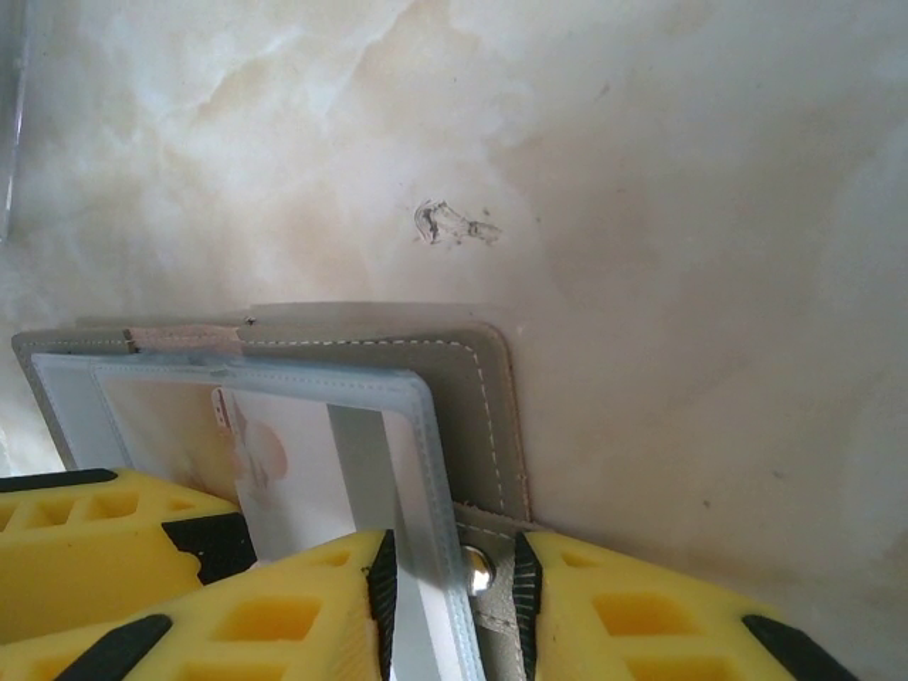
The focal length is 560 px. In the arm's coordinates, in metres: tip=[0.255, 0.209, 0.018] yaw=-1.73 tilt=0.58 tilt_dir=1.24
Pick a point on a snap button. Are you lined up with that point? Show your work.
Snap button: pixel (480, 571)
Going straight down, the gripper lands at: (458, 557)
Gap right in the image ≈ 0.004 m
Gap up in the image ≈ -0.003 m
Image right, in the arm's axes = (cos(yaw), sin(yaw)) = (cos(-1.73), sin(-1.73)) = (-0.159, -0.987)
Image up, in the arm's axes = (-sin(yaw), cos(yaw)) = (0.987, -0.159)
Move = gap right · image right + gap up · image up = 0.004 · (-0.159, -0.987) + (-0.003) · (0.987, -0.159) = (-0.004, -0.003) m
Target = tip + move = (0.255, 0.209) + (-0.004, -0.003) = (0.251, 0.206) m
Distance to move = √((-0.004)² + (-0.003)²) = 0.005 m
Lined up (within 0.02 m)? 0.005 < 0.02, so yes
